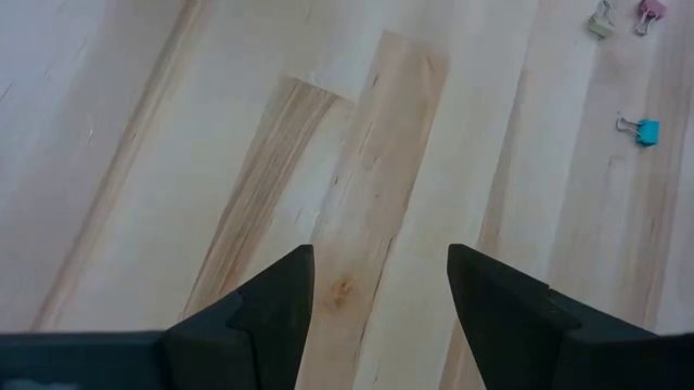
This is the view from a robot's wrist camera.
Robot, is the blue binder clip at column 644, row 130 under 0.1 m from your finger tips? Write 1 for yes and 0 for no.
0
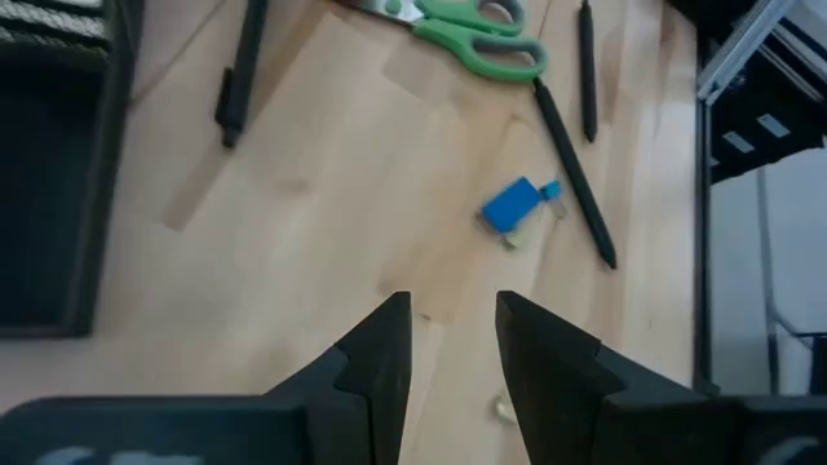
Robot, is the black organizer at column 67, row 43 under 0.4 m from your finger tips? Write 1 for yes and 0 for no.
1
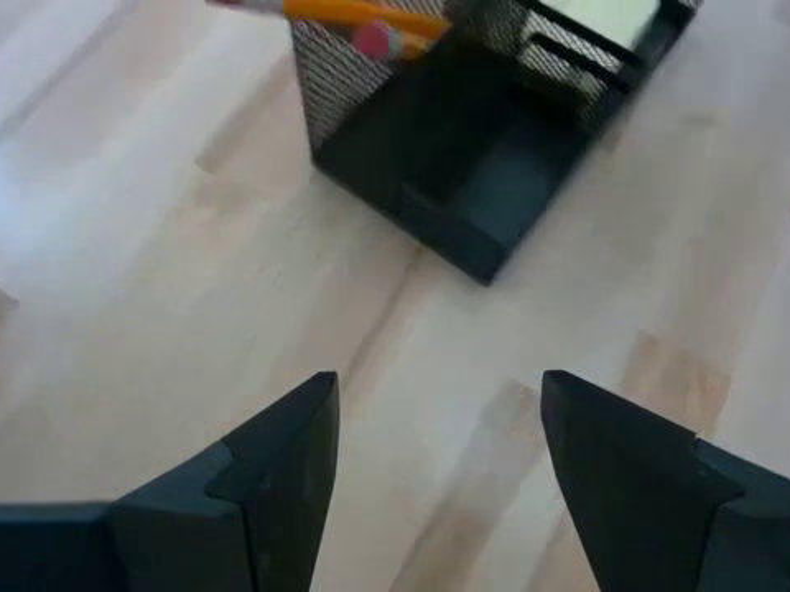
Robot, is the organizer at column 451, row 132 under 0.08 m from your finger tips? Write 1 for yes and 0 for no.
0
